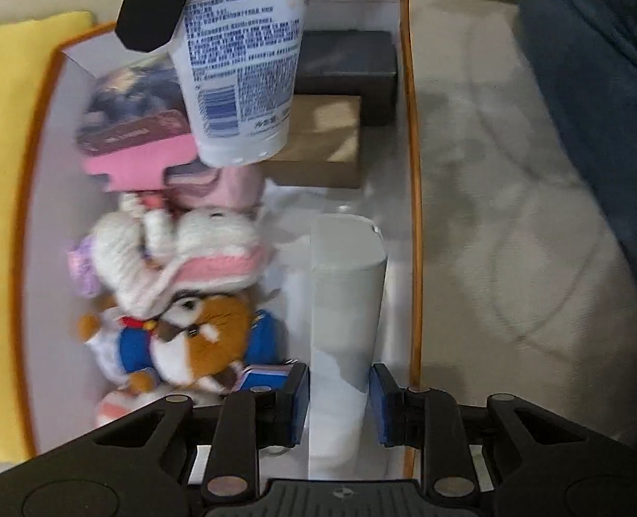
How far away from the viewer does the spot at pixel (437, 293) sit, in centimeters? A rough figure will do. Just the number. 23
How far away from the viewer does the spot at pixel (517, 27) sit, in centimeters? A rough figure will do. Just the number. 24
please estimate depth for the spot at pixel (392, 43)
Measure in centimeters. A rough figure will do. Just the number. 16
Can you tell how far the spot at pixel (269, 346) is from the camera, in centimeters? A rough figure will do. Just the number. 20
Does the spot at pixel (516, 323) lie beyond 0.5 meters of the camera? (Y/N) N
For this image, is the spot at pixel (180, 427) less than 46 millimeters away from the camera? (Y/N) N
